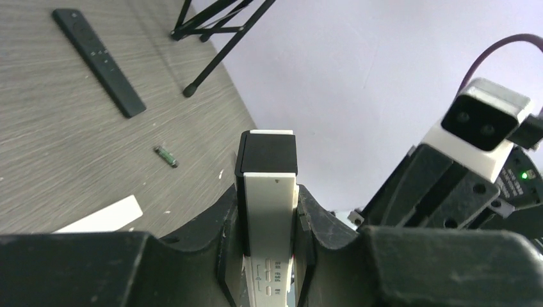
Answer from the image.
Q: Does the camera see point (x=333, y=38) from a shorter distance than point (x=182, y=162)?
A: No
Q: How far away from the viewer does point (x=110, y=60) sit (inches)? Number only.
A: 14.8
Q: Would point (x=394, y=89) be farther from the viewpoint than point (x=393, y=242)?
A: Yes
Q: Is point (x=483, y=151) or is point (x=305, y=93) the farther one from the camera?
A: point (x=305, y=93)
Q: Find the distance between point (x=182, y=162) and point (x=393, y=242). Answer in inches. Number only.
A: 17.7
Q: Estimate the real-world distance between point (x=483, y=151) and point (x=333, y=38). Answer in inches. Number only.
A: 22.5
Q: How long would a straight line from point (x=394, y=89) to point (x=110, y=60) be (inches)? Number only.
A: 25.3
